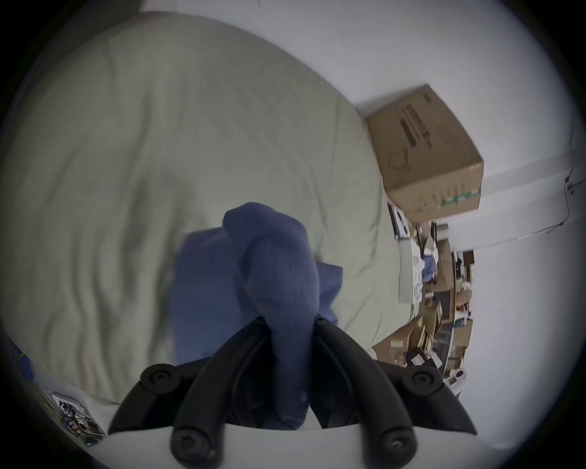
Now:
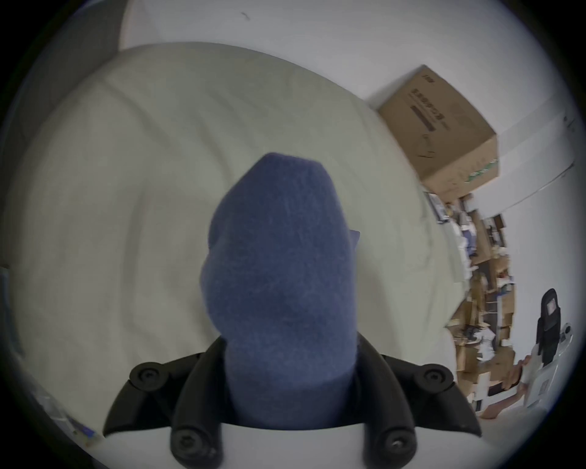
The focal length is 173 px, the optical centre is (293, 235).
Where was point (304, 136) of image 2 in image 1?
[239, 107]
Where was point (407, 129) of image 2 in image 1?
[389, 139]
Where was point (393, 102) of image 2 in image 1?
[384, 112]
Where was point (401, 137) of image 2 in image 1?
[380, 146]
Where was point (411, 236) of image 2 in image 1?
[345, 237]
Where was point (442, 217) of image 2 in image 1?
[402, 234]
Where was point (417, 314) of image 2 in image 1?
hidden
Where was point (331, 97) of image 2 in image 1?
[307, 87]
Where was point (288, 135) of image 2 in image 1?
[222, 103]
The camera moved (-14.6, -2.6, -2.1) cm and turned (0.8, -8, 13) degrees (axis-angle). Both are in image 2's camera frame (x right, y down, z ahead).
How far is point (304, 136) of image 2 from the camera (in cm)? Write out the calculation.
Same point in image 1: (239, 107)
Lens distortion: too large to triangulate
Estimated depth ≈ 32.2 cm
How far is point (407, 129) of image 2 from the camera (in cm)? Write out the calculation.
Same point in image 1: (389, 139)
Lens distortion: too large to triangulate
Estimated depth ≈ 69.3 cm
